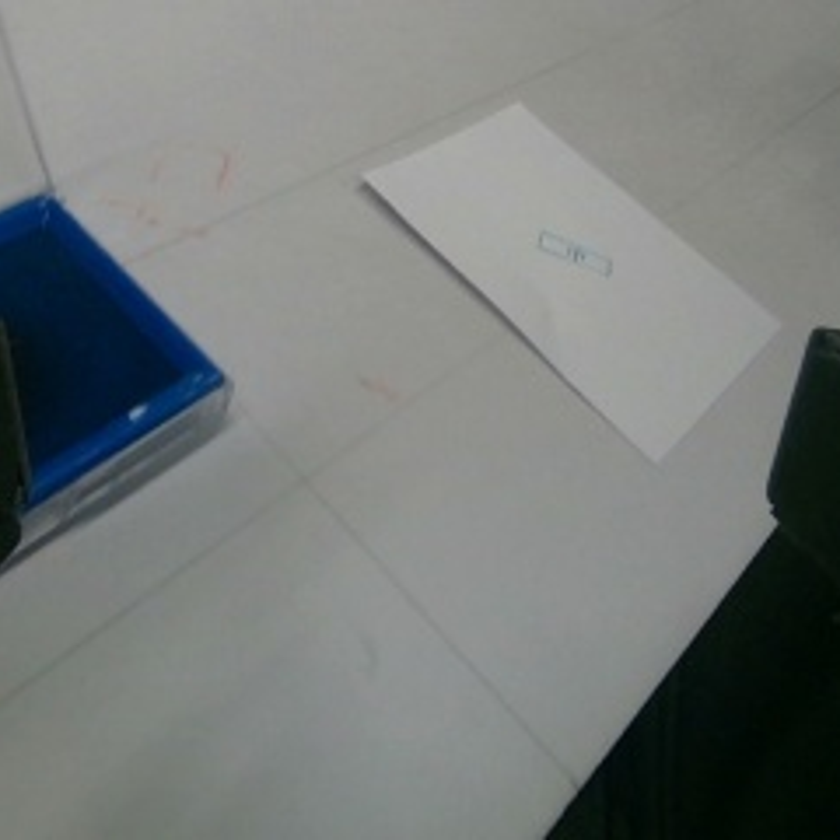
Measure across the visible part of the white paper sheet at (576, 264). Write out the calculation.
Real size ≈ 14.7 cm
Endpoints: (441, 140), (717, 393)
Size in the image = √((717 - 441)² + (393 - 140)²) = 374 px
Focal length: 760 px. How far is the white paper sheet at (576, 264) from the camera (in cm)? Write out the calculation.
Depth = focal length · real size / size in the image = 760 · 14.7 / 374 = 29.9 cm
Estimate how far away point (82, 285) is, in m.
0.216
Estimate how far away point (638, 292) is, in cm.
29.5
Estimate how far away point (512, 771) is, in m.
0.190
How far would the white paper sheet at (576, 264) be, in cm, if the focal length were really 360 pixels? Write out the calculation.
Depth = focal length · real size / size in the image = 360 · 14.7 / 374 = 14.1 cm
